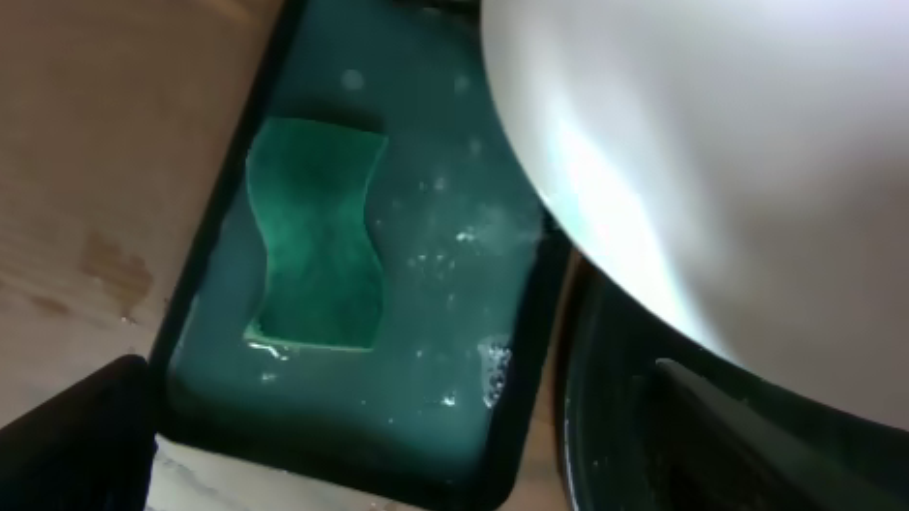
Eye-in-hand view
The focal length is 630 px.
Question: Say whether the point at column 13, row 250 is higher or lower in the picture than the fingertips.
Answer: In the picture, the point at column 13, row 250 appears higher than the fingertips.

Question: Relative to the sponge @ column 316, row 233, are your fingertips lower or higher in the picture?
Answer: In the picture, the fingertips appear lower than the sponge @ column 316, row 233.

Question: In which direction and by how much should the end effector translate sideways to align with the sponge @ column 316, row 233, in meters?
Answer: Probably 0.04 meters to the left.

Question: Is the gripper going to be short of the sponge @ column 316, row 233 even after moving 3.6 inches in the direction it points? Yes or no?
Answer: Yes.

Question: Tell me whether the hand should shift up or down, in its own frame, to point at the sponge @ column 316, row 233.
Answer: Go down.

